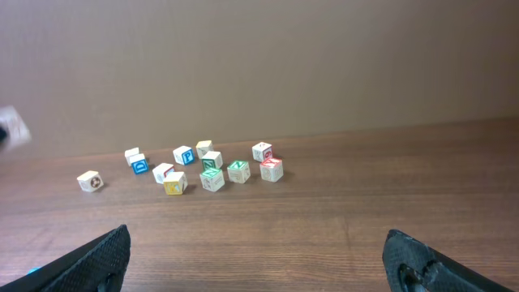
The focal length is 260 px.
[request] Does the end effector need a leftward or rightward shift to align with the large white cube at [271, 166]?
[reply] Right.
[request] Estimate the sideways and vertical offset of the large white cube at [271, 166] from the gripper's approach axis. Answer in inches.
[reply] Right by 0.9 inches; down by 6.0 inches.
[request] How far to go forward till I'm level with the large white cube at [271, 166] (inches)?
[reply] About 13.1 inches.
